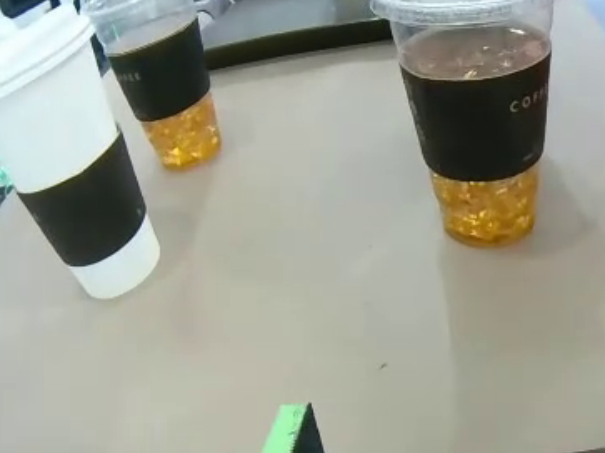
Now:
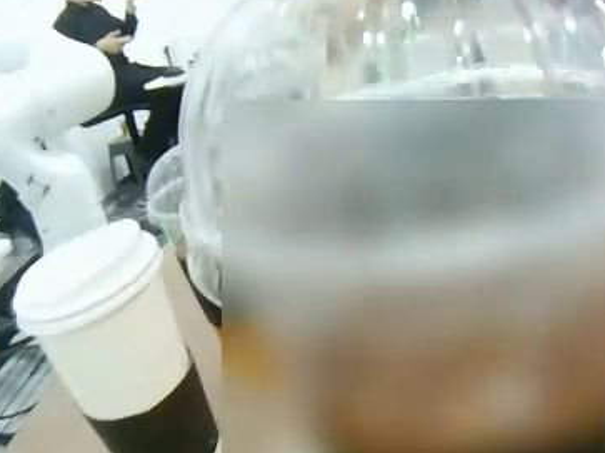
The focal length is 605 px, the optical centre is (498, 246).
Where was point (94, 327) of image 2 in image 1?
[28, 90]
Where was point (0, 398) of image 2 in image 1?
out of view
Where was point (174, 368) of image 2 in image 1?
[101, 134]
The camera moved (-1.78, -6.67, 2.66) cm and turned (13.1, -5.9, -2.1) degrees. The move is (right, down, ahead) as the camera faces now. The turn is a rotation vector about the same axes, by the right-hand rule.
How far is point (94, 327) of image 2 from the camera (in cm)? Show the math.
Match in image 1: (28, 90)
Lens distortion: too large to triangulate
Depth ≈ 23.5 cm
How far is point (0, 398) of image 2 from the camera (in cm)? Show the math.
Match in image 1: out of view, so can't triangulate
Depth ≈ 62.3 cm
